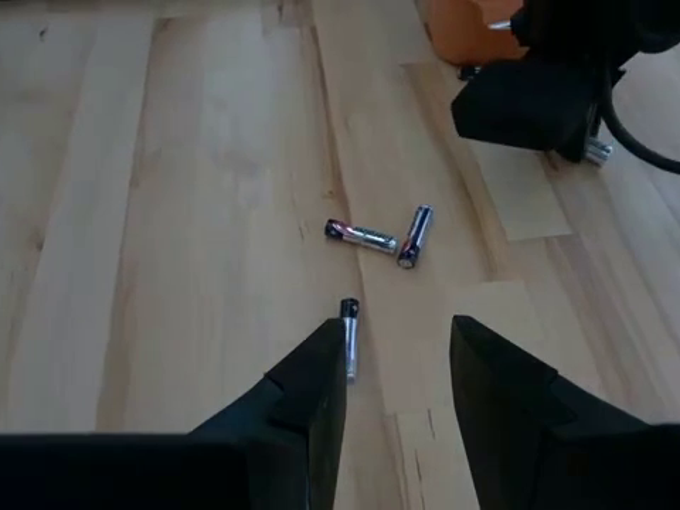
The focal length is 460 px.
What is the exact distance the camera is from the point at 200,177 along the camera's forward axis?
30.3 centimetres

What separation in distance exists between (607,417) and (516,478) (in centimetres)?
1.7

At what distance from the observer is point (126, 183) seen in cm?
30.0

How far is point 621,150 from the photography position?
0.324 m

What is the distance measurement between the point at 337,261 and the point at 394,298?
0.130 ft

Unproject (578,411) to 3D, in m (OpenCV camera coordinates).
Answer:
(0.032, 0.021, 0.062)

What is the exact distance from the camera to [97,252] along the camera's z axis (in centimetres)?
27.1

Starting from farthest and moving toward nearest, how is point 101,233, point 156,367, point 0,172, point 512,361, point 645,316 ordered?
point 0,172, point 101,233, point 645,316, point 156,367, point 512,361

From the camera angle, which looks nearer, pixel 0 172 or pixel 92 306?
pixel 92 306

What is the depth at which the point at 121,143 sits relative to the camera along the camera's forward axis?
1.044 feet

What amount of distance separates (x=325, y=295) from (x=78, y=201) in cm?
16.9

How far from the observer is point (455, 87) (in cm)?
35.6

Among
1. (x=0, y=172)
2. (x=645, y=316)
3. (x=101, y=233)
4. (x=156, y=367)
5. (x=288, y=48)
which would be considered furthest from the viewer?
(x=288, y=48)

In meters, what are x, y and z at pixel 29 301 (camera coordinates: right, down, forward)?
(-0.171, 0.025, 0.254)

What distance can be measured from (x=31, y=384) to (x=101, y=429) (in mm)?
46

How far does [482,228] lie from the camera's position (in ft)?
0.936

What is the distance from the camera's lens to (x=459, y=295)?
0.855ft

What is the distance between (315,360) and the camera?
81 mm

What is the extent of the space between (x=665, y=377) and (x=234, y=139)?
0.295 m

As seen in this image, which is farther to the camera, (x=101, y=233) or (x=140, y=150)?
(x=140, y=150)

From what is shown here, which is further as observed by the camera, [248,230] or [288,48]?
[288,48]

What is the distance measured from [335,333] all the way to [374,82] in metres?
0.304

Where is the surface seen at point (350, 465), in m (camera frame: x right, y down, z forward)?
(0.005, 0.097, 0.212)
